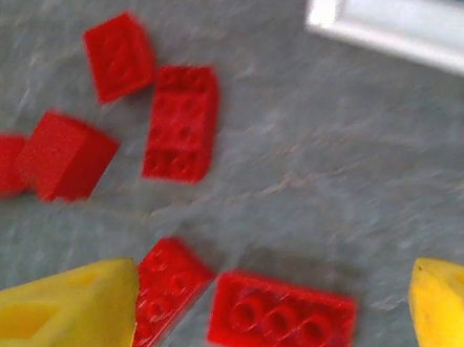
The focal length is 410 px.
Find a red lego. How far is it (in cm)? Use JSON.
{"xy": [288, 324], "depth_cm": 18.4}
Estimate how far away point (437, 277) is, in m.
0.080
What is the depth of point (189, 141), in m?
0.215
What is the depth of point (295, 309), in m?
0.185
